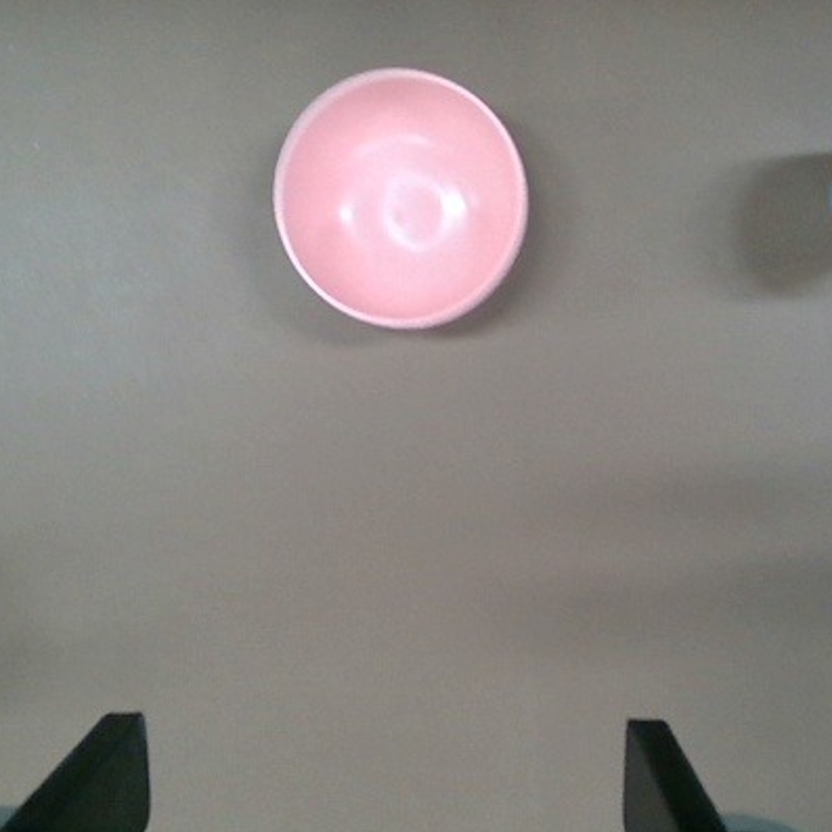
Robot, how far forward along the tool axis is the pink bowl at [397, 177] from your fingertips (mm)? 339 mm
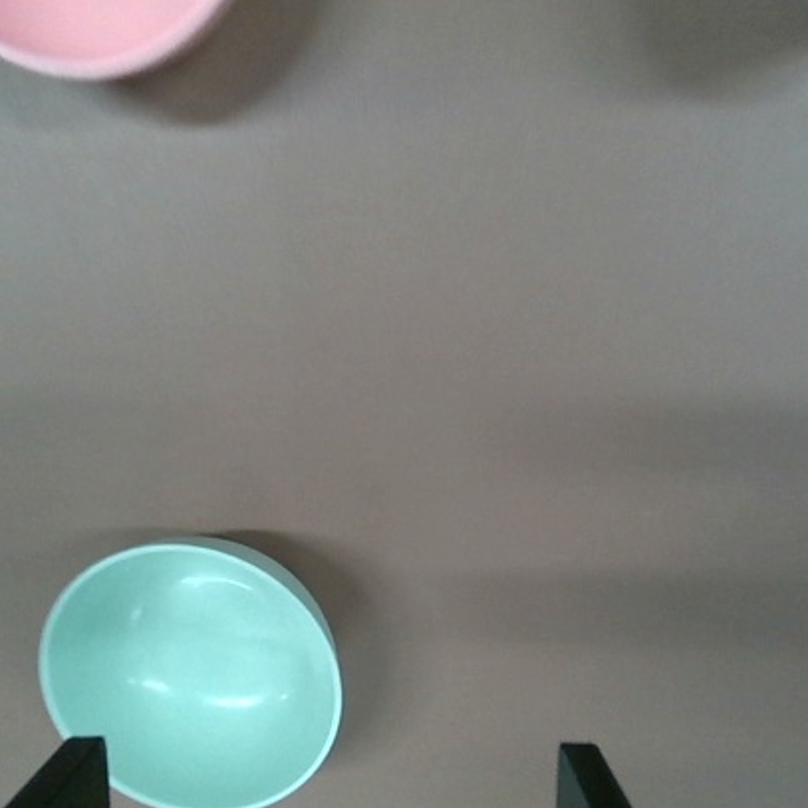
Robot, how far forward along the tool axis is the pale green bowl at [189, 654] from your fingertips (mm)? 218 mm
